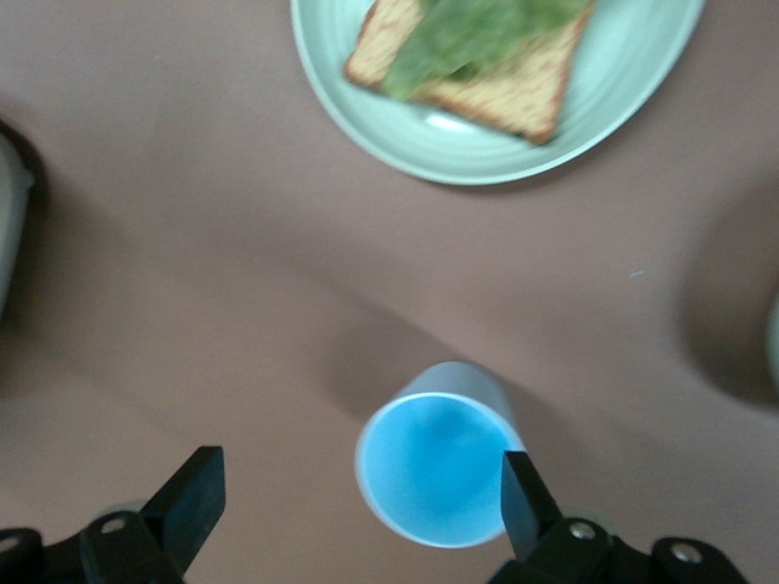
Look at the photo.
- If the pale green plate at <634, 41> were pushed a little toward the left edge of the frame, would it get farther from the centre?
= no
- Would tapping the pale green plate at <634, 41> from the left move it closer to the middle of the image?
= no
